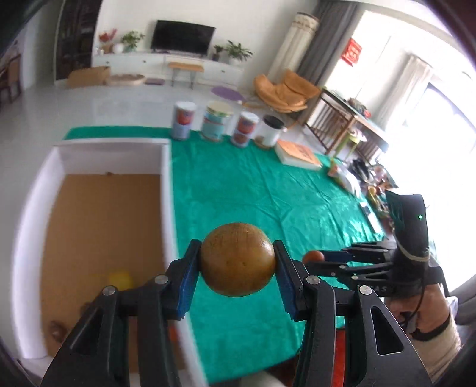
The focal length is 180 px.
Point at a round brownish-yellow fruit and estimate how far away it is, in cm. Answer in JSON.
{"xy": [237, 254], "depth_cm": 9.3}
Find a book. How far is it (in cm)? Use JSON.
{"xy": [291, 153], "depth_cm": 67.9}
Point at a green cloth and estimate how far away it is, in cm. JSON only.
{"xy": [223, 183], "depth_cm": 50.5}
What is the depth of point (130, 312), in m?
0.060
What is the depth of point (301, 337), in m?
0.295
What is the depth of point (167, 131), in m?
0.570
